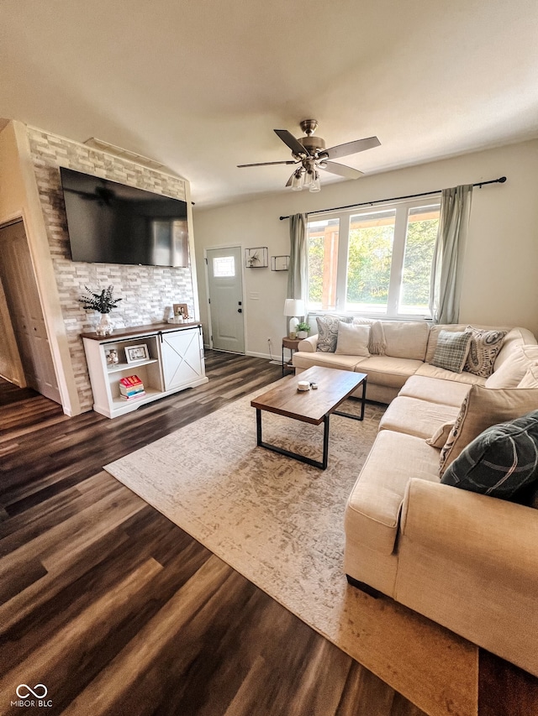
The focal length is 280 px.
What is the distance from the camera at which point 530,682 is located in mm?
1020

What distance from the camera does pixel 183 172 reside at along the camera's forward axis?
11.8 feet

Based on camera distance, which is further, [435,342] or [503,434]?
[435,342]

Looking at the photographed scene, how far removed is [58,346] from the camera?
2.94 meters

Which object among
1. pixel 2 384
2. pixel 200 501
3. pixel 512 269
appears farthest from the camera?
pixel 2 384

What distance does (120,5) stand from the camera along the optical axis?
55.7 inches

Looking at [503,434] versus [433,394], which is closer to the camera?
[503,434]

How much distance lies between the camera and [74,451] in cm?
249

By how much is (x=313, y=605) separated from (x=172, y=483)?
123 cm

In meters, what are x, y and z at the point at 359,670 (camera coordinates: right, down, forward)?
(0.34, 1.18, 1.06)

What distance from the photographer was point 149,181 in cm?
353

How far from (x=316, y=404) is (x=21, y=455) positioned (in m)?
2.58

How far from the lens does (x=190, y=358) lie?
3.85 m

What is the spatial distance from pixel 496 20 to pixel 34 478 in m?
4.14

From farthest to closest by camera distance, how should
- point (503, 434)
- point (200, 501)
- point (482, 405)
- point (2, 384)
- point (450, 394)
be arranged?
point (2, 384)
point (450, 394)
point (200, 501)
point (482, 405)
point (503, 434)

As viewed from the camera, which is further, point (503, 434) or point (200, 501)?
point (200, 501)

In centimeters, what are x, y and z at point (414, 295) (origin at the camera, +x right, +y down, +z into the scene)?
(195, -83, 375)

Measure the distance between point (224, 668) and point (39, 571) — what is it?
42.7 inches

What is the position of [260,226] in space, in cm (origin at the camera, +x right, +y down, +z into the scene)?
(-15, -227, 483)

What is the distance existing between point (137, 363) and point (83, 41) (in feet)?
8.58

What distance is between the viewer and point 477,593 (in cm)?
102

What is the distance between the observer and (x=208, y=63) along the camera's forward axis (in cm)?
179

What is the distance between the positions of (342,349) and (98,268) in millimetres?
3061
